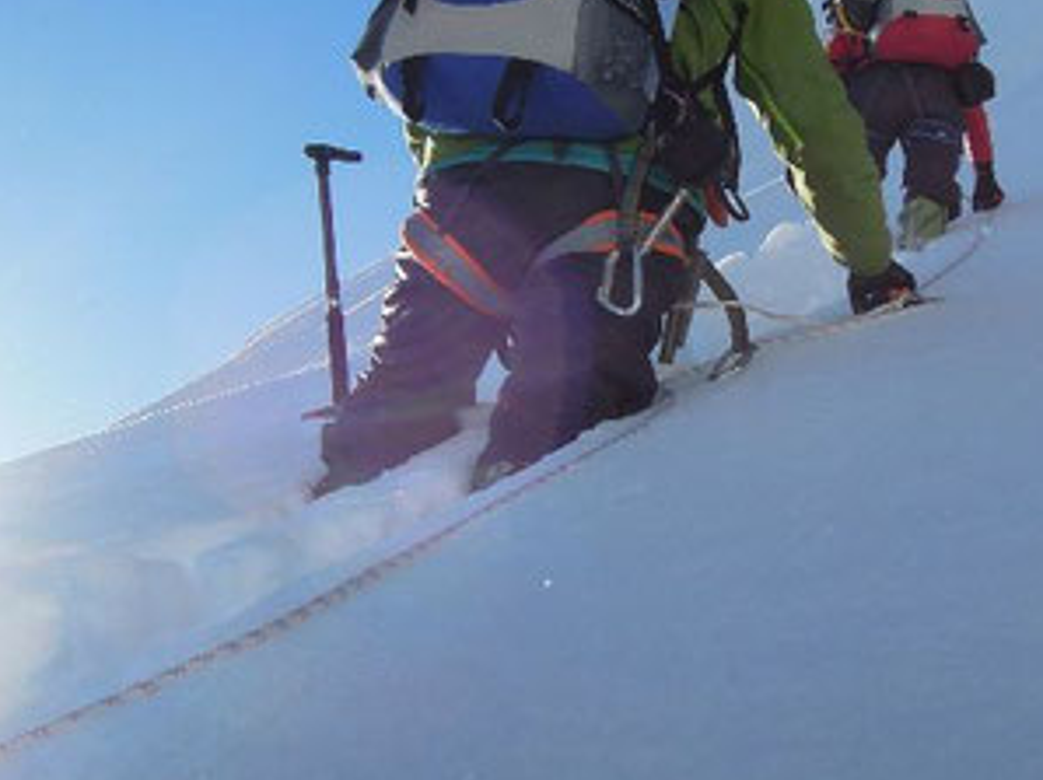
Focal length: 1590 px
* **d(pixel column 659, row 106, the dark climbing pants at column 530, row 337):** 0.4 metres
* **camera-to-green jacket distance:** 2.6 metres
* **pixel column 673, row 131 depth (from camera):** 2.5 metres
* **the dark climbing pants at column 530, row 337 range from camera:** 2.5 metres
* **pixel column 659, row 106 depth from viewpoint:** 2.5 metres
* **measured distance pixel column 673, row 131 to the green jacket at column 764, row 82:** 0.2 metres
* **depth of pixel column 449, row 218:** 2.6 metres
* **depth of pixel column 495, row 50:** 2.4 metres
